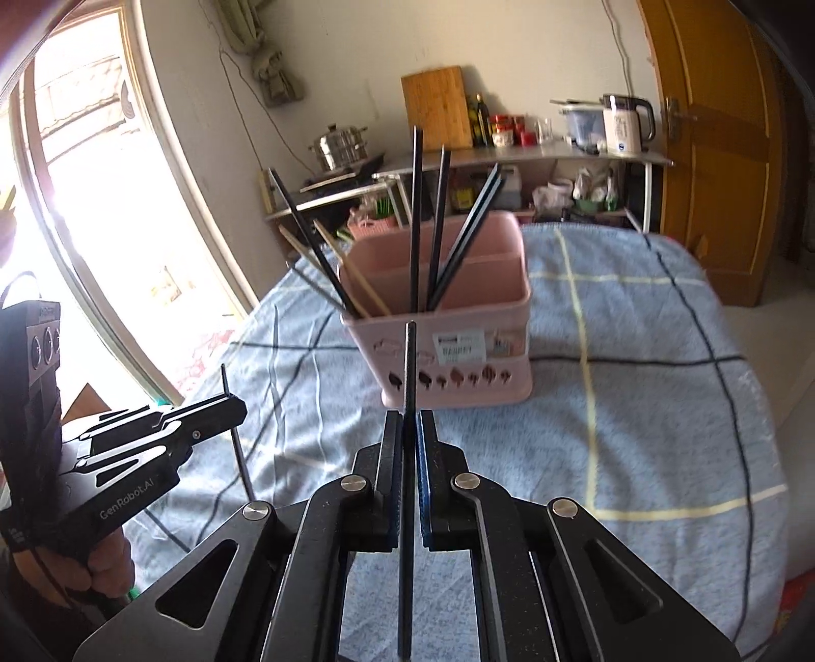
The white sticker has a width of 4 centimetres.
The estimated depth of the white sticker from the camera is 24 centimetres.
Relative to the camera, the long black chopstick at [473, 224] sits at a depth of 17 centimetres.
